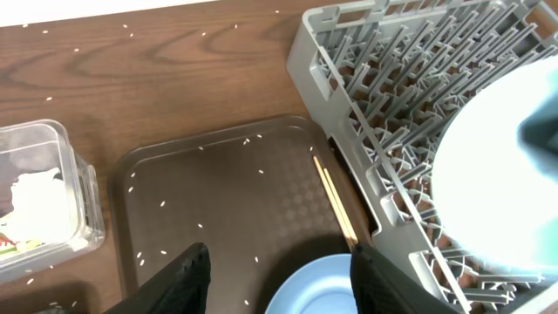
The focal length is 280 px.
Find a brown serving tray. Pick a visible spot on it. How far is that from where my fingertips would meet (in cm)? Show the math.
Where the fingertips would meet: pixel (278, 257), depth ~ 9.5 cm
Brown serving tray: pixel (204, 199), depth ~ 37.2 cm
Ahead = object depth - fingertip depth = 37.2 - 9.5 = 27.7 cm
Right of the fingertips ~ -10.0 cm
Down from the fingertips ~ 2.1 cm
Straight-line distance = sqrt(ahead**2 + right**2 + down**2) = sqrt(27.7**2 + (-10.0)**2 + 2.1**2) = 29.5 cm
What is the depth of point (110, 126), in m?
0.39
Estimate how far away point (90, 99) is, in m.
0.40
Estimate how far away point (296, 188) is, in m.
0.40
